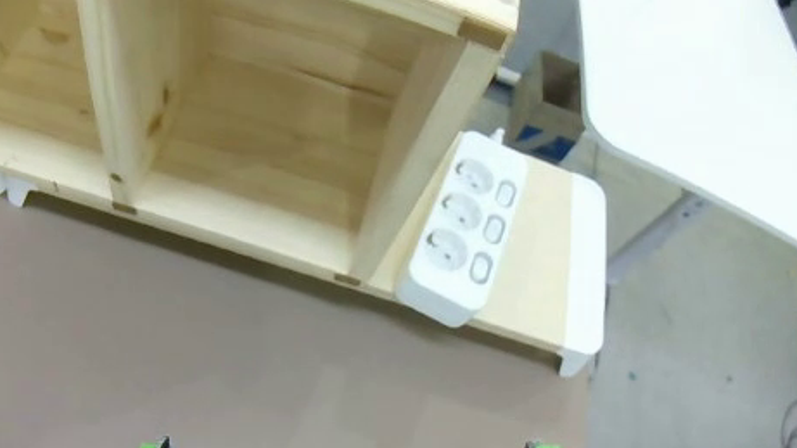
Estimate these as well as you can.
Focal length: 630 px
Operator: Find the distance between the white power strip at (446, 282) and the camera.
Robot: About 48.3 cm from the camera.
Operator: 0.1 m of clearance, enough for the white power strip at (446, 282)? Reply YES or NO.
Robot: YES
